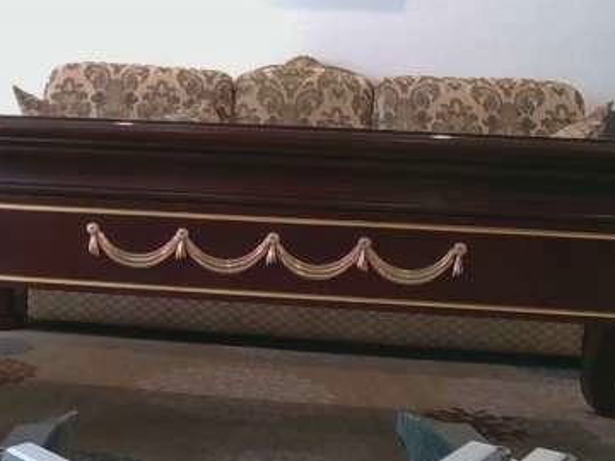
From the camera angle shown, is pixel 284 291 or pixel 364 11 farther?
pixel 364 11

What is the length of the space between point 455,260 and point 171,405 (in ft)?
2.553

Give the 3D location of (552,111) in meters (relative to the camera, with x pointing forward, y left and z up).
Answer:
(2.643, -0.888, 0.432)

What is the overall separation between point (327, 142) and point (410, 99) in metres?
1.919

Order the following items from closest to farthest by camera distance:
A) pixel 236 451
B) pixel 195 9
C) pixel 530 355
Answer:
pixel 236 451 < pixel 530 355 < pixel 195 9

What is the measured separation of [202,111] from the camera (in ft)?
8.332

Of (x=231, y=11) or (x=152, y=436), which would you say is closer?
(x=152, y=436)

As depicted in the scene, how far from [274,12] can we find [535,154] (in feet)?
7.586

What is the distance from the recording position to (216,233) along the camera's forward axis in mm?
825

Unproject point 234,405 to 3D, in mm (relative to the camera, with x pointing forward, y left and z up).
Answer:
(1415, 155, -376)

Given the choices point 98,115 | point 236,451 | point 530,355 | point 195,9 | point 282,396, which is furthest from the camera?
point 195,9

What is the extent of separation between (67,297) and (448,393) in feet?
3.709

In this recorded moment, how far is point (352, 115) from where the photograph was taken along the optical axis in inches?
104.24

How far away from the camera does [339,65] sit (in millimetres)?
2942

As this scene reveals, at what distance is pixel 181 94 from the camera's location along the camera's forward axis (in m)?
2.597

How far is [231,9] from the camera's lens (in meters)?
2.916

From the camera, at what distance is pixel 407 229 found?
833mm

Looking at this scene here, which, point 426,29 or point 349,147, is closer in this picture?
point 349,147

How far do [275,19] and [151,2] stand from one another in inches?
21.49

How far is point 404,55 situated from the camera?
9.682 ft

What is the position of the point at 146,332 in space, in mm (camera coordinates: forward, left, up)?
(2042, 503, -318)

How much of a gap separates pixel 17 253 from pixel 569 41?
2700 mm

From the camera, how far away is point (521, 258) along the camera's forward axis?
842 mm
